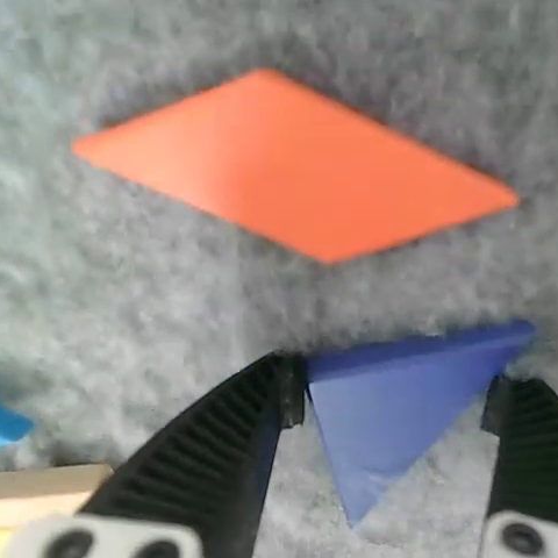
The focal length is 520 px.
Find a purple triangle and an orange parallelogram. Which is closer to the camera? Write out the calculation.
Purple triangle: pixel (408, 407), depth ~ 11.3 cm
Orange parallelogram: pixel (297, 174), depth ~ 9.0 cm
Depths: 9.0 < 11.3
Closer to the camera: orange parallelogram
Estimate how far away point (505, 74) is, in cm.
8.9
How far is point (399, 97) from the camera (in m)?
0.091
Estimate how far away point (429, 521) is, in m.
0.141
